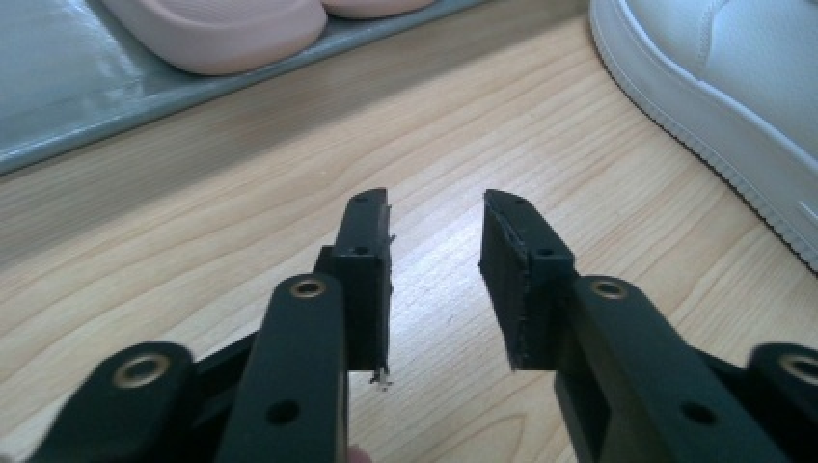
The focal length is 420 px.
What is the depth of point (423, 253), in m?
0.177
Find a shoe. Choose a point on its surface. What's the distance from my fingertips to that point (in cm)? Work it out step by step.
Where the fingertips would meet: at (427, 213), depth ~ 10.8 cm
Shoe: at (217, 37), depth ~ 18.3 cm
Forward = object depth - fingertip depth = 18.3 - 10.8 = 7.5 cm
Right of the fingertips ~ -8.9 cm
Down from the fingertips ~ -8.1 cm
Straight-line distance = sqrt(forward**2 + right**2 + down**2) = sqrt(7.5**2 + (-8.9)**2 + (-8.1)**2) = 14.2 cm
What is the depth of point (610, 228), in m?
0.197
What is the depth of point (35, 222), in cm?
16.2
